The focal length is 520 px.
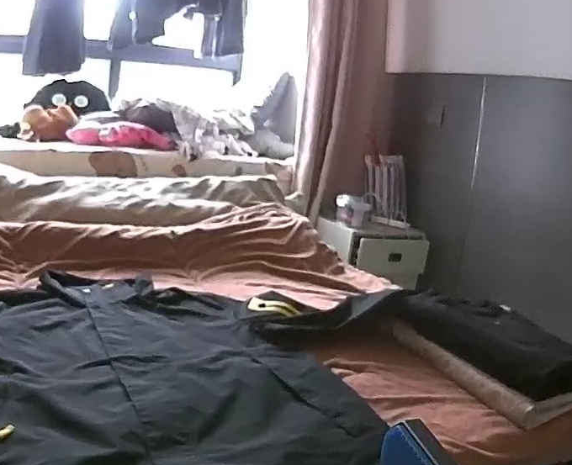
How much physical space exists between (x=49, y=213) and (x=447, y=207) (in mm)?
1586

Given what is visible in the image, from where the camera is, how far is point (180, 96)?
102.46 inches

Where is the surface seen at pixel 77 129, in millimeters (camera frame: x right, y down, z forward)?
(-862, -448, 2038)

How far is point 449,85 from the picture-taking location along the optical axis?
2.15m

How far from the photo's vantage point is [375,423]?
0.43 m

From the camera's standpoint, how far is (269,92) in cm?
258.0

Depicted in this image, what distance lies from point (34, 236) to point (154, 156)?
101.6cm

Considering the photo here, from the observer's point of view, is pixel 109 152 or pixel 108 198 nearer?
pixel 108 198

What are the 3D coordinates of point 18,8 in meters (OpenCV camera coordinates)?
(-1.211, -1.109, 2.074)

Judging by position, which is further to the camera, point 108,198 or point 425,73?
point 425,73

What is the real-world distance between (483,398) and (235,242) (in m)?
0.87

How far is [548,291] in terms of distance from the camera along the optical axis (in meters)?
1.71

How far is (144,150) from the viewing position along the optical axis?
2.07 meters

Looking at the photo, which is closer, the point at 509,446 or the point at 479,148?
the point at 509,446

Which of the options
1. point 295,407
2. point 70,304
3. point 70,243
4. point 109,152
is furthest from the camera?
point 109,152

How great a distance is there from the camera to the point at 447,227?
214.5cm

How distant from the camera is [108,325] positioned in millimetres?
766

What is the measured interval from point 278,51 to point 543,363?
2282mm

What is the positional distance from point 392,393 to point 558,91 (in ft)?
5.29

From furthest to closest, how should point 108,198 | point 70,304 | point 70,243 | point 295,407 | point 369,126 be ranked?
1. point 369,126
2. point 108,198
3. point 70,243
4. point 70,304
5. point 295,407

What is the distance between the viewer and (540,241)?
174.9cm

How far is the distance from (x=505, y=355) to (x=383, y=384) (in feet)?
0.50

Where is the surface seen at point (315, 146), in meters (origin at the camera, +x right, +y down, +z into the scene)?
(0.134, -0.371, 2.247)
